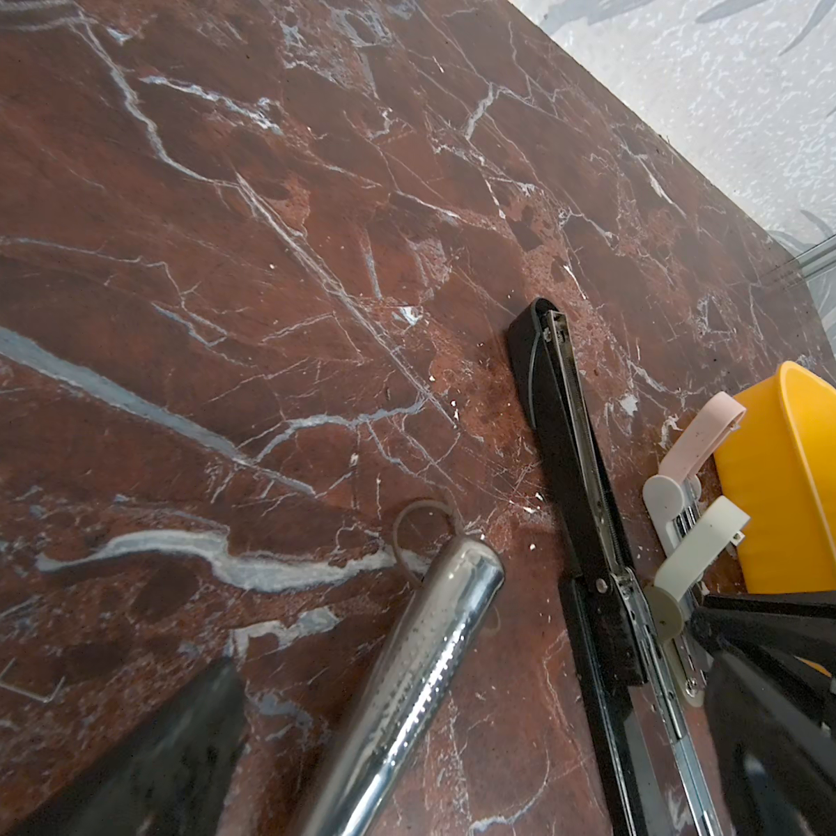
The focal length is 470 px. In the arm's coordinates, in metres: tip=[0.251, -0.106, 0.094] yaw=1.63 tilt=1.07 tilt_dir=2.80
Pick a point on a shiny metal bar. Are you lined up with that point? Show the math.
Shiny metal bar: at (430, 639)
Spot straight below the gripper: (315, 683)
Gap right in the picture ≈ 0.026 m
Gap up in the picture ≈ 0.011 m
Picture right, in the arm's axes = (cos(yaw), sin(yaw)) = (cos(1.63), sin(1.63)) = (-0.059, 0.998)
Picture up, in the arm's axes = (-sin(yaw), cos(yaw)) = (-0.998, -0.059)
Move = gap right × picture right + gap up × picture up = 0.026 × (-0.059, 0.998) + 0.011 × (-0.998, -0.059) = (-0.013, 0.025) m
Goal = tip + move = (0.251, -0.106) + (-0.013, 0.025) = (0.238, -0.081) m
Distance to move = √((-0.013)² + 0.025²) = 0.028 m
Lined up (within 0.02 m)? 0.028 ≥ 0.02, so no
